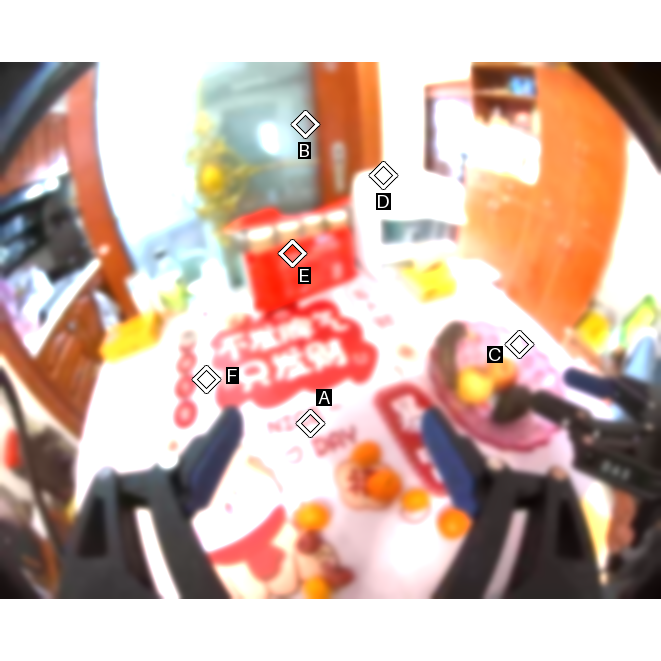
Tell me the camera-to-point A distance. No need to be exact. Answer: 0.39 m
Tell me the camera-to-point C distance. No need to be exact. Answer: 0.41 m
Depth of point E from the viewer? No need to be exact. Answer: 0.54 m
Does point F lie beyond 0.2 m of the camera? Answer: yes
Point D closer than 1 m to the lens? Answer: yes
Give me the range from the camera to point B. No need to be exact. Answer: 0.50 m
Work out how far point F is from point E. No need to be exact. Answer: 0.33 m
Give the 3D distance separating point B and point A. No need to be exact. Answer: 0.73 m
